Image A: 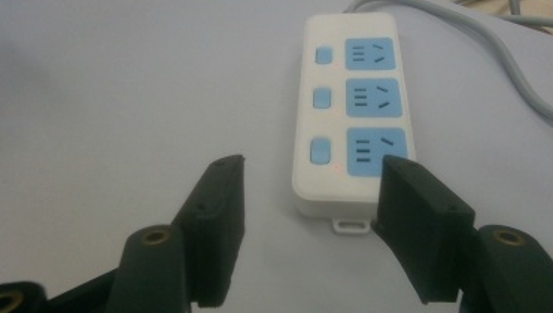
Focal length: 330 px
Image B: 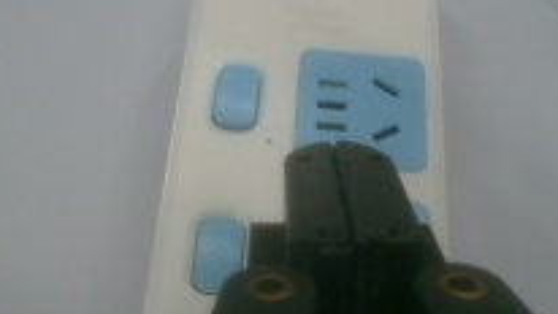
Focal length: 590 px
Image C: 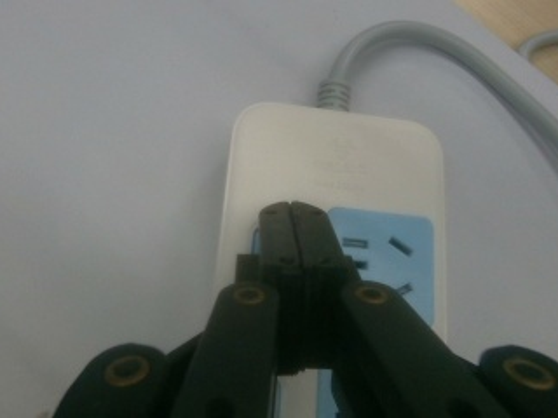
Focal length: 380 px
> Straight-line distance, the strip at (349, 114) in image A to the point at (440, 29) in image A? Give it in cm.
~15.2 centimetres
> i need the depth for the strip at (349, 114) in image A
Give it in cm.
~20.6 centimetres
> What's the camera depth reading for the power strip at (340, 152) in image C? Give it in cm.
~12.4 centimetres
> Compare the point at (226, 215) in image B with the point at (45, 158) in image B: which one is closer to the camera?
the point at (226, 215) in image B
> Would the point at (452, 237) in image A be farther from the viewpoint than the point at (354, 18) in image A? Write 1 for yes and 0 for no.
0
